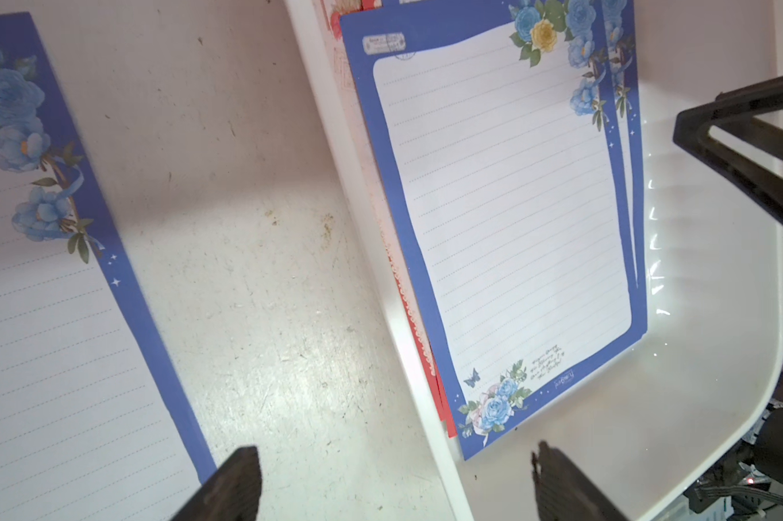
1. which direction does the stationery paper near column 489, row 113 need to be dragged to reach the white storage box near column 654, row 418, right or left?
right
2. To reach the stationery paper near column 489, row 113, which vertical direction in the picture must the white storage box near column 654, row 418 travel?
up
